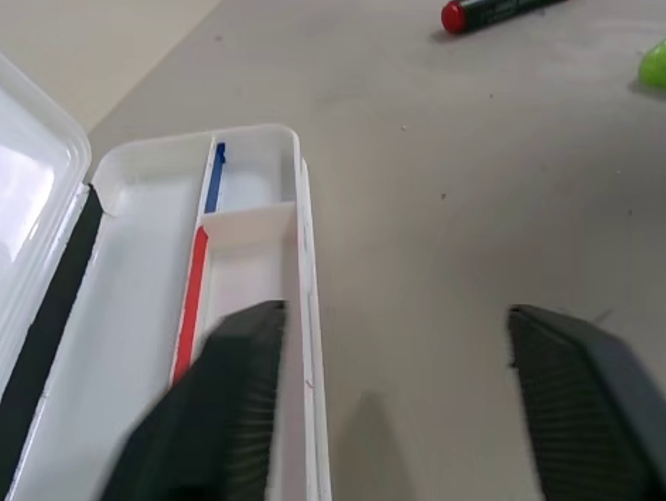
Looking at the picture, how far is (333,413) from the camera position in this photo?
14.8cm

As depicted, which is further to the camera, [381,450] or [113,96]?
[113,96]

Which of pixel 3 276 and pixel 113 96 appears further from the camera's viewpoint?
pixel 113 96

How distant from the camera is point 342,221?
8.31 inches

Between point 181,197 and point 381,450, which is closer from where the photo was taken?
point 381,450

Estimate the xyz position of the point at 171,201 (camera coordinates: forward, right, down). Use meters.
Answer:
(0.235, -0.067, -0.020)

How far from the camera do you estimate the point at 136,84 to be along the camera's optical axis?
0.319 m

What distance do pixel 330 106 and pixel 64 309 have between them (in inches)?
6.13

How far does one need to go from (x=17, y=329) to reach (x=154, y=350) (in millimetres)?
40

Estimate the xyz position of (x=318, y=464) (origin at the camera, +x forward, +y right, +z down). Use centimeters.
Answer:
(11.9, -0.3, 4.7)

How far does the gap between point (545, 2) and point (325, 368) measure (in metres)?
0.296

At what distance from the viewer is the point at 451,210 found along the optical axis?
20.5 cm

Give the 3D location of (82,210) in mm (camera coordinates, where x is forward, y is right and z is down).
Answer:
(214, -94, -15)

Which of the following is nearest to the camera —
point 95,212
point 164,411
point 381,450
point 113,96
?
point 164,411

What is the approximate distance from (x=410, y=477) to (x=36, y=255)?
5.50 inches

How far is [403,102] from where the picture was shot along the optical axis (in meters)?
0.276

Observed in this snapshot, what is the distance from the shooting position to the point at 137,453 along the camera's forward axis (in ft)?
0.220

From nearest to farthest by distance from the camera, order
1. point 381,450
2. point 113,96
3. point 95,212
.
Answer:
point 381,450 < point 95,212 < point 113,96

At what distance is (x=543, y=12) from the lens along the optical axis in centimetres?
34.6

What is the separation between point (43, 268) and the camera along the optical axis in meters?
0.187

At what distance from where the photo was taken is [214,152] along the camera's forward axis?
9.20 inches

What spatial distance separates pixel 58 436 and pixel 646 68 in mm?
291

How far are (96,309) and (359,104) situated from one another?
0.157 m
